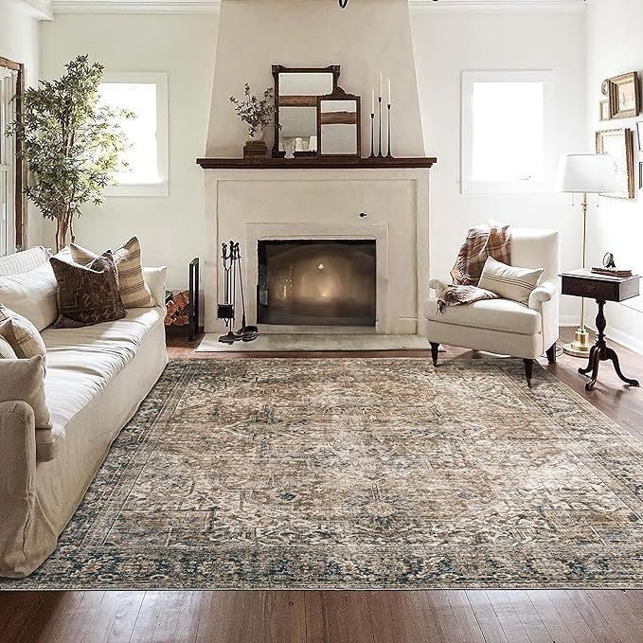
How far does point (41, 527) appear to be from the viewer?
2.81 m

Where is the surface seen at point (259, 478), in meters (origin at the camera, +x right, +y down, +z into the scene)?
(-0.26, 0.67, 3.56)

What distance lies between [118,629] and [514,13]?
251 inches

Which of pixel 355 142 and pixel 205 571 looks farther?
pixel 355 142

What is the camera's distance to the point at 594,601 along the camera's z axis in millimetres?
2521

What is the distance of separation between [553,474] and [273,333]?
379cm

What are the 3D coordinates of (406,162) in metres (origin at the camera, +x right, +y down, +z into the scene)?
(0.69, -1.30, 6.82)

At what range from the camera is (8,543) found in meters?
2.68

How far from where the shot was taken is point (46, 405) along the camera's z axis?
3018 millimetres

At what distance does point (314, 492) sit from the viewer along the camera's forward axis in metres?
3.40

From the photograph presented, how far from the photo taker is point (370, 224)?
23.0ft

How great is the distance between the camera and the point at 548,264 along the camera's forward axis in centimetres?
583

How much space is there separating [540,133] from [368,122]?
5.14 feet

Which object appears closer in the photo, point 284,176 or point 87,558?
point 87,558

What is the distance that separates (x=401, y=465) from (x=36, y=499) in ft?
5.29

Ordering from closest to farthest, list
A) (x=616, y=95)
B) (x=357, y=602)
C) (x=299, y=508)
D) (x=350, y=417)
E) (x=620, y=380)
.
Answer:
(x=357, y=602)
(x=299, y=508)
(x=350, y=417)
(x=620, y=380)
(x=616, y=95)

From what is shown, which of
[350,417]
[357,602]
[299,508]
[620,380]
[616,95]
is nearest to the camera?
[357,602]

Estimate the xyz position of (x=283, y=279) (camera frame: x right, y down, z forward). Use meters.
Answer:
(-0.32, -0.36, 7.16)

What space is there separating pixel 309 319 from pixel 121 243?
70.0 inches

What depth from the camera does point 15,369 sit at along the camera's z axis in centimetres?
270

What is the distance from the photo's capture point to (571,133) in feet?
24.0

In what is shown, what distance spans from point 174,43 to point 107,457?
14.8 feet

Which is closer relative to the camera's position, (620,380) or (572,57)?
(620,380)
